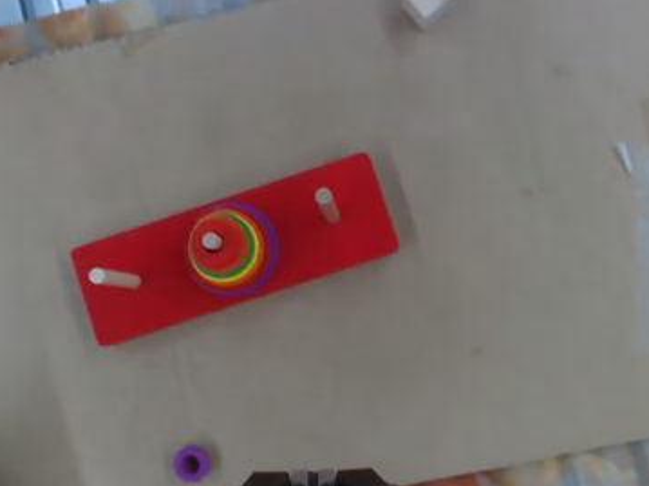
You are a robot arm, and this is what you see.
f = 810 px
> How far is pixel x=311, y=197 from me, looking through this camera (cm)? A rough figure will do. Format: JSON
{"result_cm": 46}
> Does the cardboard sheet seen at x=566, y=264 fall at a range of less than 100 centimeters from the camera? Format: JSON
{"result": true}
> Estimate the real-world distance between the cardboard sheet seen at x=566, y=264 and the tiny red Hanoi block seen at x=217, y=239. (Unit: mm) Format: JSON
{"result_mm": 199}
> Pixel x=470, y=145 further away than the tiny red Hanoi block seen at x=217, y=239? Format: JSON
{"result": true}
